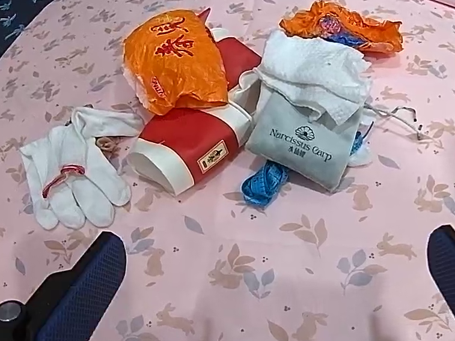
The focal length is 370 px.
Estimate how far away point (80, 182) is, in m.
0.278
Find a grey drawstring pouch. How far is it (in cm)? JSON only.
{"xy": [303, 144], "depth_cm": 27.5}
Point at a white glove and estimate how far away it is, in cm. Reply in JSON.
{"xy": [74, 177], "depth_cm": 27.8}
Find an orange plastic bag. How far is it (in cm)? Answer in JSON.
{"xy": [177, 60], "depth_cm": 29.8}
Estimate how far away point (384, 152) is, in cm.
30.4
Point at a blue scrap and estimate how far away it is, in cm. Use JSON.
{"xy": [267, 183], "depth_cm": 27.2}
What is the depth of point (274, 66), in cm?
29.7
